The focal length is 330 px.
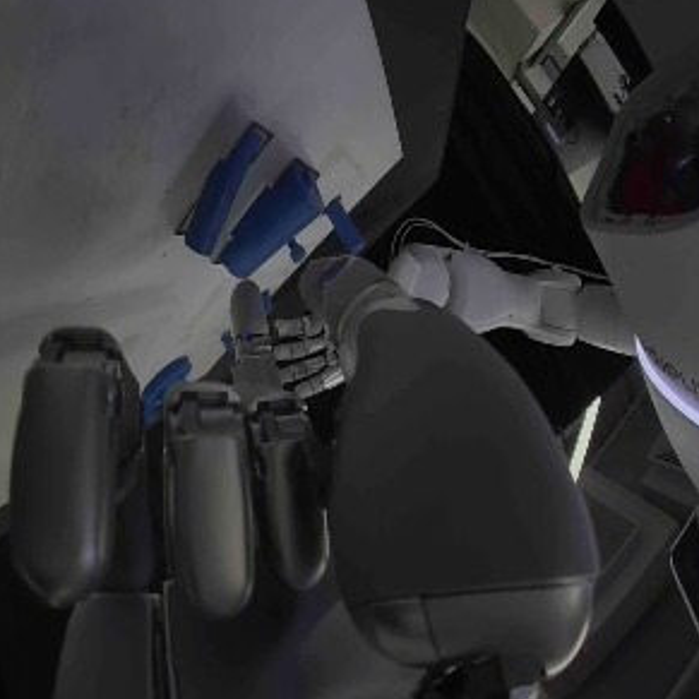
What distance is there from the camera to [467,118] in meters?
1.157

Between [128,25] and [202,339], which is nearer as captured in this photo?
[128,25]

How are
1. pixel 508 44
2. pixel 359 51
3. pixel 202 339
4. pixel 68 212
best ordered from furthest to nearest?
pixel 508 44 > pixel 202 339 > pixel 359 51 > pixel 68 212

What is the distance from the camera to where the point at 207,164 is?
0.121m

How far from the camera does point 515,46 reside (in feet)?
3.290

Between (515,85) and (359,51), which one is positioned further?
(515,85)

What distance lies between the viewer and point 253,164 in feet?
0.448

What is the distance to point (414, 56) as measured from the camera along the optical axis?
0.617 ft

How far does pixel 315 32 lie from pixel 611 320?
567 millimetres

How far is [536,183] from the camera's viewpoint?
1.143 metres

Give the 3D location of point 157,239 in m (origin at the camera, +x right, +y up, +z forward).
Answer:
(-0.097, 0.045, 0.143)

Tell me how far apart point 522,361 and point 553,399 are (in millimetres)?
215

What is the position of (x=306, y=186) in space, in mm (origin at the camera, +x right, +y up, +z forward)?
(-22, 68, 158)

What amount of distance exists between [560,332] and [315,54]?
1.985 ft

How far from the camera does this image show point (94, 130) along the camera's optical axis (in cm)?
7.2

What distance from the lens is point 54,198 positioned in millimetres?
74

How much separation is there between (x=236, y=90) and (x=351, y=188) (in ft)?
0.693

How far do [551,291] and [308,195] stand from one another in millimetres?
571

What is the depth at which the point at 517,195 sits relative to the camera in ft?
3.849

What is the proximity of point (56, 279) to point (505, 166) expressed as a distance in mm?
1431

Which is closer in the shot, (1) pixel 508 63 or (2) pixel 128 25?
(2) pixel 128 25

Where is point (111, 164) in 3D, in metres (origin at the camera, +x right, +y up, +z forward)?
(-0.082, 0.053, 0.087)

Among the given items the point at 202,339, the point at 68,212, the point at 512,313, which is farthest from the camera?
the point at 512,313
